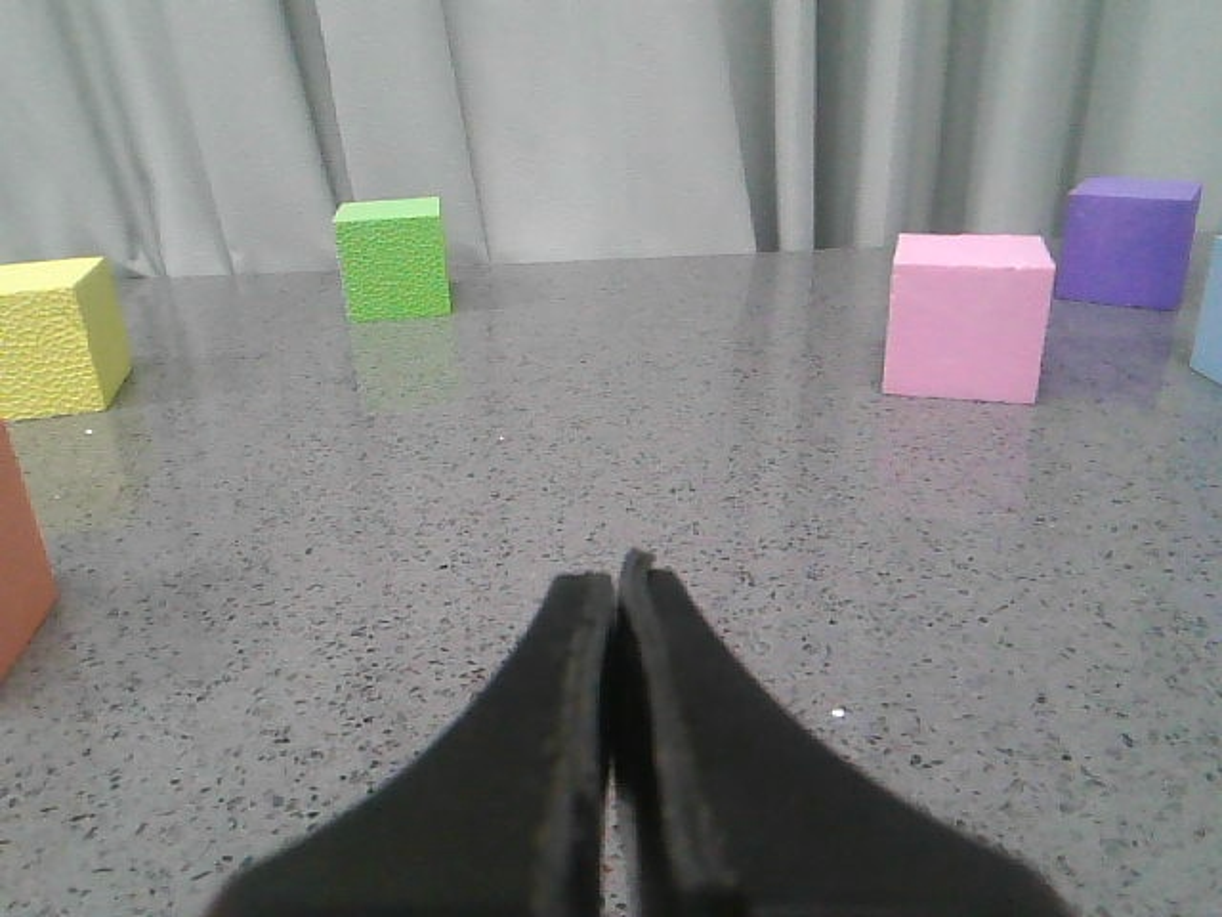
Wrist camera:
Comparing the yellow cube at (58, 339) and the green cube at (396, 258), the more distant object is the green cube.
